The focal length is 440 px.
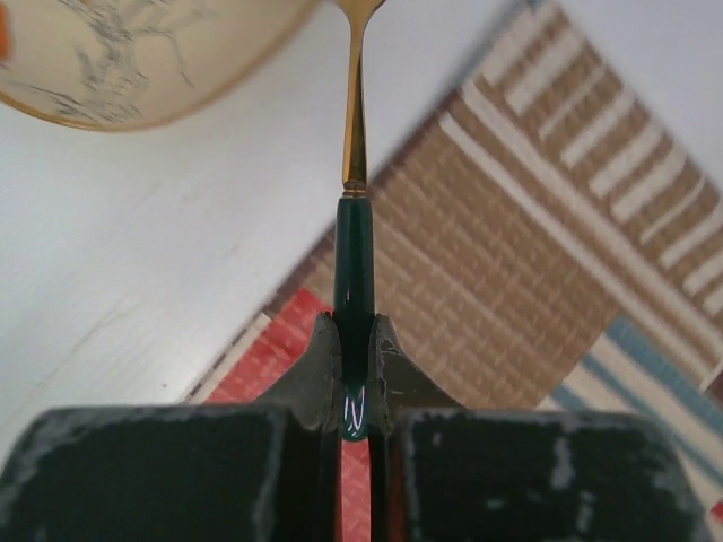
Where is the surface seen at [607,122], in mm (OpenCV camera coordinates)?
(132, -81, 237)

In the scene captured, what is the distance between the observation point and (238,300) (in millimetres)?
233

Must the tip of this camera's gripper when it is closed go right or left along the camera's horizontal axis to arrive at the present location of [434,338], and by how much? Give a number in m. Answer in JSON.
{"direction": "right", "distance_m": 0.042}

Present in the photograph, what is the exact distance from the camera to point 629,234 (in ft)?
0.83

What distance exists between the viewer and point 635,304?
26.1 cm

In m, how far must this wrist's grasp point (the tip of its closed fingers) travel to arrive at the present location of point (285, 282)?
0.09

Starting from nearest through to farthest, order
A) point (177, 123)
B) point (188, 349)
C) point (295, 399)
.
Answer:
point (295, 399) → point (177, 123) → point (188, 349)

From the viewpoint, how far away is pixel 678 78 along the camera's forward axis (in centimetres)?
24.0

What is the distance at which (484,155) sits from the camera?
0.23 m

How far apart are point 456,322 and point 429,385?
16.6 centimetres

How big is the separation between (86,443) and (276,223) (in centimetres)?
20.0

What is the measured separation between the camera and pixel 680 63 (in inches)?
9.42

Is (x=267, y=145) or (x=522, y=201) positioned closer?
(x=267, y=145)

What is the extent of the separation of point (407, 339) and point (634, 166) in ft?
0.52

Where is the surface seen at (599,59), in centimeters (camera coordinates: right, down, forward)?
(12.5, -11.3, 23.2)

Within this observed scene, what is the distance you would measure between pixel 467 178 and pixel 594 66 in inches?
3.55

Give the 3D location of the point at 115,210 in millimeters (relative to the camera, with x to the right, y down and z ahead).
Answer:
(-124, -31, 218)

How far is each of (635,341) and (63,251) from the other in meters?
0.32

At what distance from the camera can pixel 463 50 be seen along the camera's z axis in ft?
0.73

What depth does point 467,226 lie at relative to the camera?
0.24 metres

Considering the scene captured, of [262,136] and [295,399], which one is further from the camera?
[262,136]

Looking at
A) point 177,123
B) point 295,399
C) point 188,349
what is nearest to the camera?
point 295,399

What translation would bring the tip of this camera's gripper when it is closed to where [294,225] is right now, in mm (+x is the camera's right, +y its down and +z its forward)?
(-35, -43, 80)

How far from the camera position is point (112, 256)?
222 millimetres

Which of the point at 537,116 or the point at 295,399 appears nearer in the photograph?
the point at 295,399

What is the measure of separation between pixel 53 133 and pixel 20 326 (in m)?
0.10

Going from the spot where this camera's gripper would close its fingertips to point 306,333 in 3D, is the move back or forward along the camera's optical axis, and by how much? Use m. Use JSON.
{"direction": "forward", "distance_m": 0.091}
